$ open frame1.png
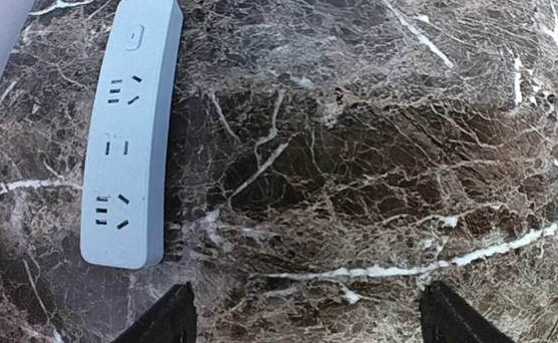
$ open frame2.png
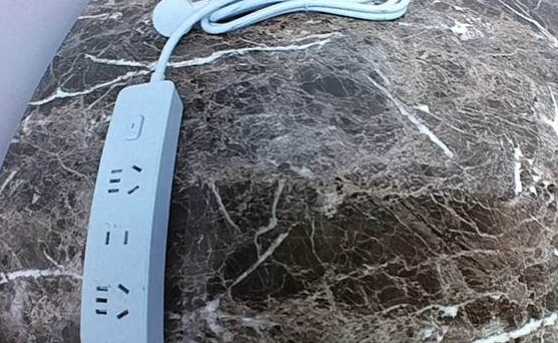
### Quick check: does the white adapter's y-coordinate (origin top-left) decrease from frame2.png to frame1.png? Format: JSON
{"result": "yes"}

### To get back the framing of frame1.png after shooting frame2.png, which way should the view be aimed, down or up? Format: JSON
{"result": "down"}

